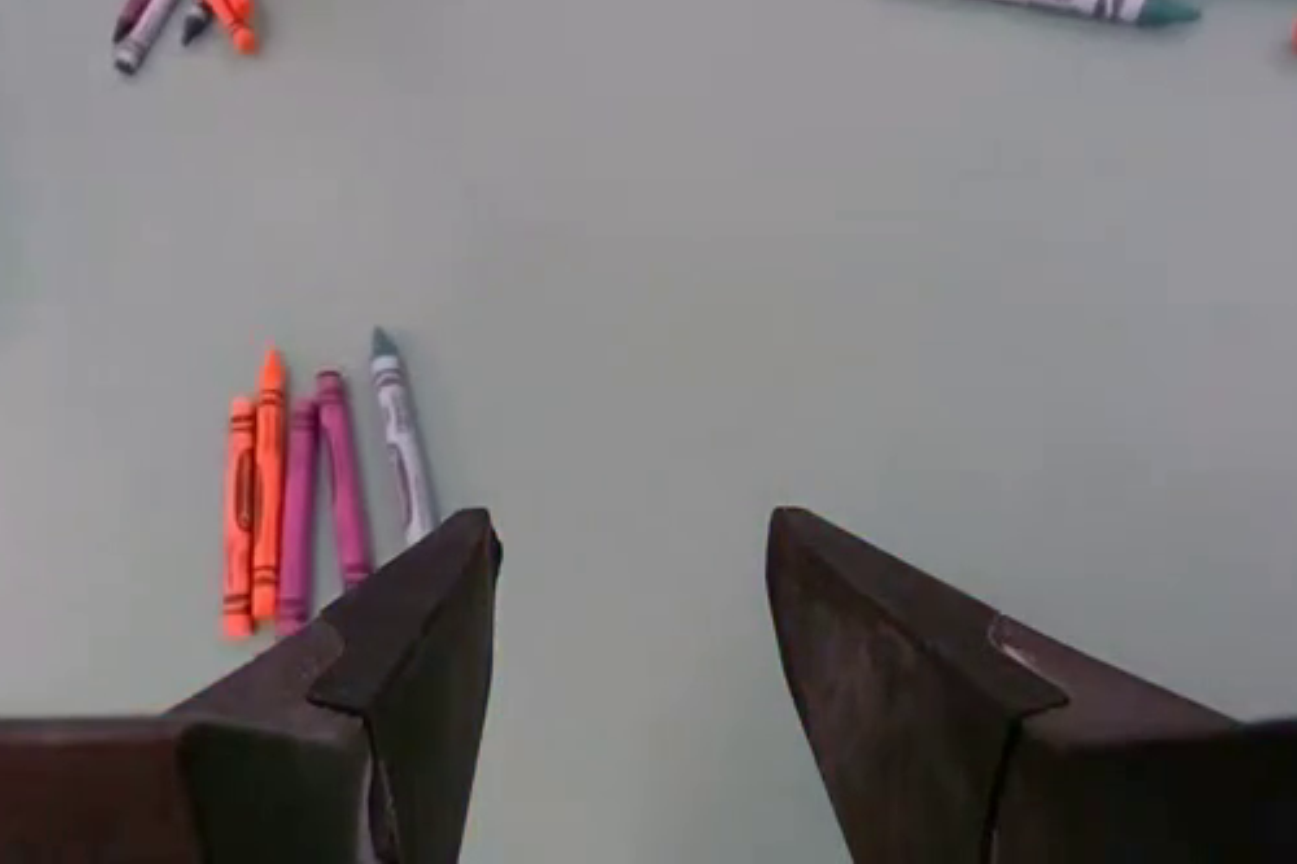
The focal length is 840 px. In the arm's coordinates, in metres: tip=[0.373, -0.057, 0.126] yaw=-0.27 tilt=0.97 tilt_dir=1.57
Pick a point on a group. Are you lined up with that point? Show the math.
Group: at (317, 481)
Where the gripper would land if lowered vertically: (770, 724)
Offset right in the picture ~ -0.131 m
Offset up in the picture ~ 0.082 m
Picture right, in the arm's axes = (cos(yaw), sin(yaw)) = (cos(-0.27), sin(-0.27)) = (0.964, -0.267)
Picture up, in the arm's axes = (-sin(yaw), cos(yaw)) = (0.267, 0.964)
Move = offset right * picture right + offset up * picture up = -0.131 * (0.964, -0.267) + 0.082 * (0.267, 0.964) = (-0.104, 0.114) m
Goal = tip + move = (0.373, -0.057) + (-0.104, 0.114) = (0.269, 0.057) m
Distance to move = sqrt((-0.104)**2 + 0.114**2) = 0.154 m
Lined up (within 0.02 m)? 0.154 >= 0.02, so no
